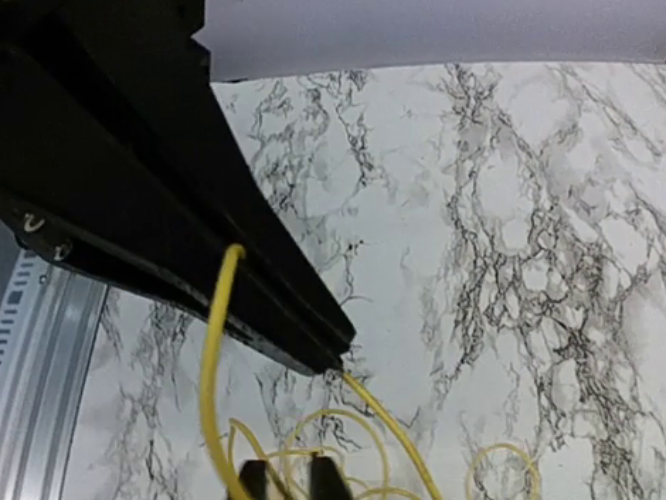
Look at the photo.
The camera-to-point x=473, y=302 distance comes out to 14 in.
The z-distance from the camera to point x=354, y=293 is 15 in.
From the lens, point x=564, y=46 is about 23 in away.
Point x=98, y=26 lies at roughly 3 in from the camera.
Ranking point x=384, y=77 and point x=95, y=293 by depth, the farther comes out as point x=384, y=77.
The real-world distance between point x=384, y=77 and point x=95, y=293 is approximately 15 in.
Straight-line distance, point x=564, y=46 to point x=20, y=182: 27 in.
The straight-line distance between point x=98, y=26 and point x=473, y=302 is 13 in.
